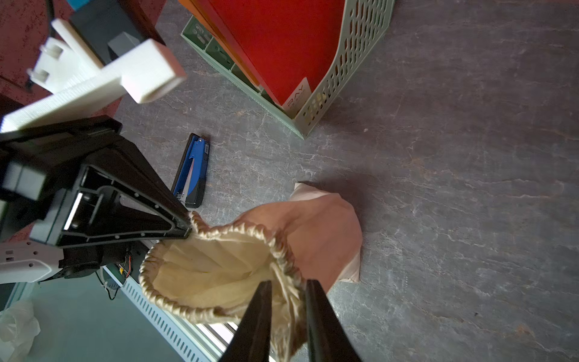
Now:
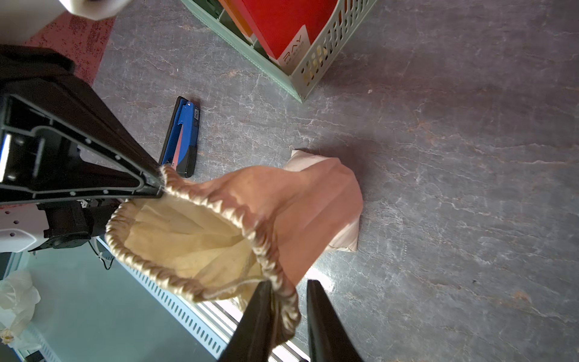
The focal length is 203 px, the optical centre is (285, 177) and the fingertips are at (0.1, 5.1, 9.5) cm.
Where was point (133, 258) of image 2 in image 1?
[163, 300]
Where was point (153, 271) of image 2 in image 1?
[182, 309]
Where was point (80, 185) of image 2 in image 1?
[123, 229]
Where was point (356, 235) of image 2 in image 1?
[358, 265]
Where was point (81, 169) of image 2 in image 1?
[122, 214]
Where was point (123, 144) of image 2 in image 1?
[160, 194]
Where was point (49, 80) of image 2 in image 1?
[111, 148]
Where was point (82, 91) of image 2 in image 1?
[132, 153]
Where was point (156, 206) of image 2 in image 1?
[182, 246]
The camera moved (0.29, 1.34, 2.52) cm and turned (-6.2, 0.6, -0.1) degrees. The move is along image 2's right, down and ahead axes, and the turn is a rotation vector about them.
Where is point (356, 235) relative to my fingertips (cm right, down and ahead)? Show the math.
Same point in image 1: (358, 265)
Lens distortion: small
Corrected for the turn = (358, 265) rotated by (6.2, -0.6, 0.1) degrees = (353, 240)
Parallax in y = 240 − 235 = 5 px, too small to triangulate
Depth by eye ≈ 33.5 cm
Right of the camera ≈ 11.7 cm
Down from the camera ≈ 8.9 cm
From the fingertips = (right, down, depth) − fingertips = (11.7, 8.9, 33.5) − (0.1, 5.1, 9.5) = (11.6, 3.8, 24.0) cm
Between the fingers? no
